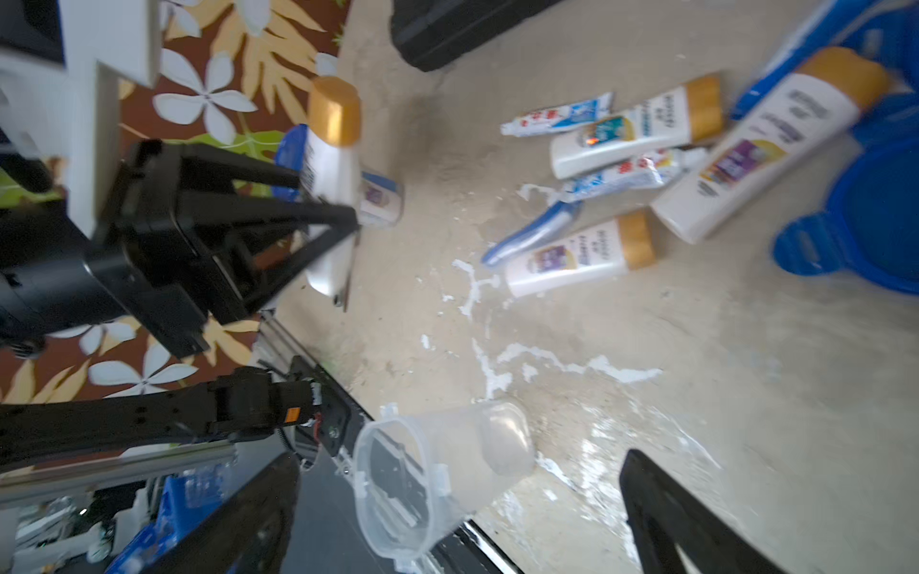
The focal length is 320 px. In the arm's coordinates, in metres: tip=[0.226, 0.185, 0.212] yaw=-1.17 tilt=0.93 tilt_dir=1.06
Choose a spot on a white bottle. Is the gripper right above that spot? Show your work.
White bottle: pixel (608, 249)
Where the gripper would land: (628, 407)
Gap right in the picture: about 0.003 m
Gap up in the picture: about 0.110 m
Picture right, in the arm's axes = (cos(yaw), sin(yaw)) = (cos(-1.17), sin(-1.17)) = (0.390, -0.921)
Picture up, in the arm's axes = (-sin(yaw), cos(yaw)) = (0.921, 0.390)
Move = gap right * picture right + gap up * picture up = 0.003 * (0.390, -0.921) + 0.110 * (0.921, 0.390) = (0.102, 0.040) m
Goal = tip + move = (0.226, 0.185) + (0.102, 0.040) = (0.328, 0.225) m
Distance to move = sqrt(0.102^2 + 0.040^2) = 0.110 m
Lined up (within 0.02 m)? 0.110 >= 0.02, so no
